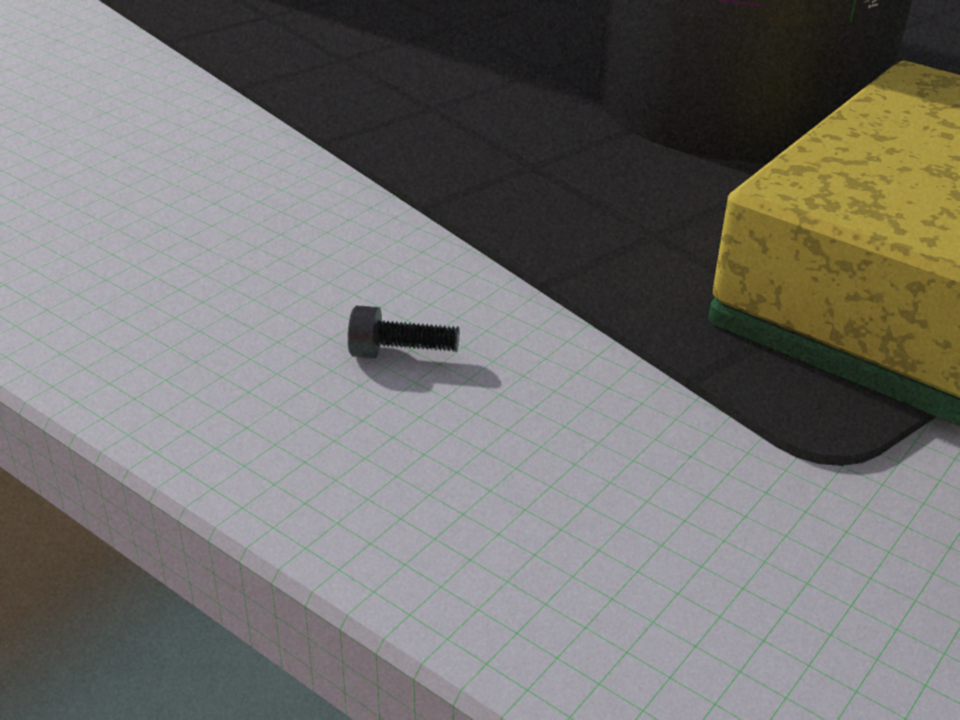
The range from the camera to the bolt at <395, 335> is 259 millimeters.
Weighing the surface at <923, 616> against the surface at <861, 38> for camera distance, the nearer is the surface at <923, 616>.
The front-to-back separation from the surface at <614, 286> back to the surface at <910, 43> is 127 millimeters.
